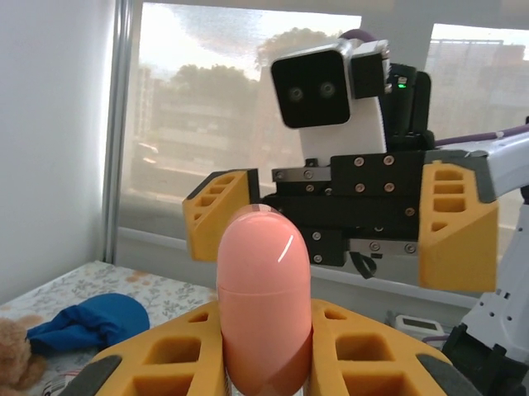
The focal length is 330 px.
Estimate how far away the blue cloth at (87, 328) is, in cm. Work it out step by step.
Actual size: about 7.0 cm
Opposite edges: (78, 304), (95, 346)
Apparent size = sqrt((95 - 78)^2 + (346 - 304)^2) = 45 px
Depth = focal length * actual size / apparent size = 330 * 7.0 / 45 = 51.3 cm
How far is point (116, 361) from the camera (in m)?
0.060
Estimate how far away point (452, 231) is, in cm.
10.4
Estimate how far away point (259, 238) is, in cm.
6.7
